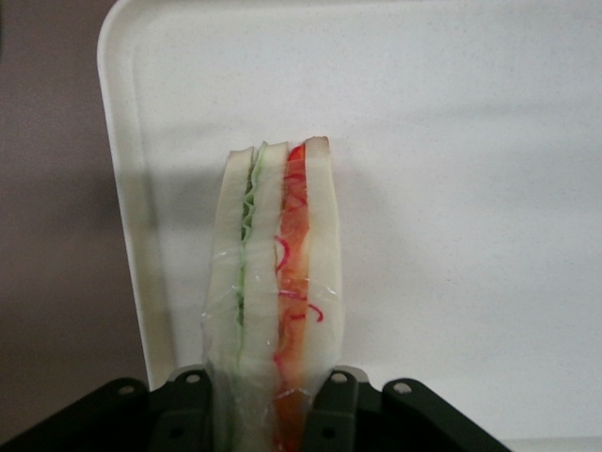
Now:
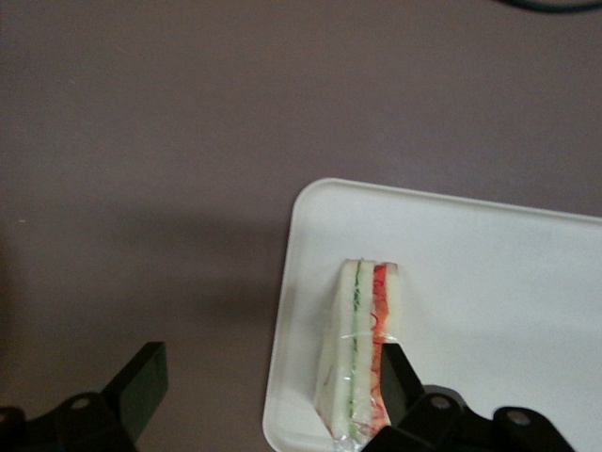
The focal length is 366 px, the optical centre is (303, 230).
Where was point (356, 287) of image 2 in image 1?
[249, 196]
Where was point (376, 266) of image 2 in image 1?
[290, 152]
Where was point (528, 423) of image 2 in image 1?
on the gripper
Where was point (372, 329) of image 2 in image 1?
[284, 269]
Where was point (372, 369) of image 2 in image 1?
[288, 354]
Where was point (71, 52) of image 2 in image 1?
out of view
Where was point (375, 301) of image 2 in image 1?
[286, 213]
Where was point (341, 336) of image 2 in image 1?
[223, 296]
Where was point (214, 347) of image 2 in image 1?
[52, 349]
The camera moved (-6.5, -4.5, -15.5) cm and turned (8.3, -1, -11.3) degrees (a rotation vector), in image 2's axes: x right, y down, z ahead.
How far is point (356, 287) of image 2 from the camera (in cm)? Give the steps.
Same point in image 1: (249, 196)
Lens distortion: small
With the camera's turn undone = (249, 196) rotated by (-8.3, 1, 11.3) degrees = (258, 240)
Shift in x = 258 - 356 = -98 px
Pixels from centre = 258 - 303 = -45 px
Depth = (focal length · move right - pixels from centre · move ahead) / shift = (366 · (-6.5) - (-45) · (-15.5)) / (-98) = (-2379 - 697.5) / (-98) = -3076.5 / (-98) = 31.4 cm
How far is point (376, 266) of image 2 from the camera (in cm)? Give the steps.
Same point in image 1: (290, 152)
Lens distortion: small
With the camera's turn undone = (290, 152) rotated by (-8.3, 1, 11.3) degrees = (307, 205)
Shift in x = 307 - 376 = -69 px
Pixels from centre = 307 - 303 = 4 px
Depth = (focal length · move right - pixels from centre · move ahead) / shift = (366 · (-6.5) - 4 · (-15.5)) / (-69) = (-2379 - (-62)) / (-69) = -2317 / (-69) = 33.6 cm
